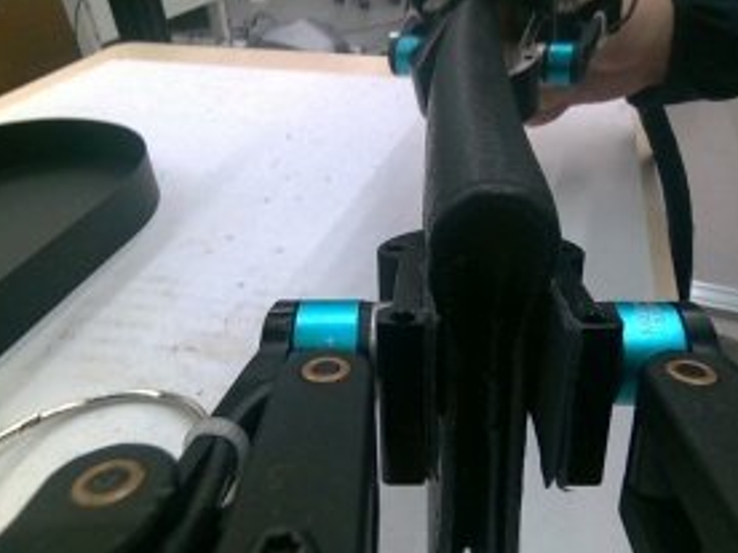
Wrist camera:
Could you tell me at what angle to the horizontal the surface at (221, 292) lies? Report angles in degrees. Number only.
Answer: 0
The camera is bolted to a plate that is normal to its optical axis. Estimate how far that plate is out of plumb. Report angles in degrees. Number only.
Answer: 37
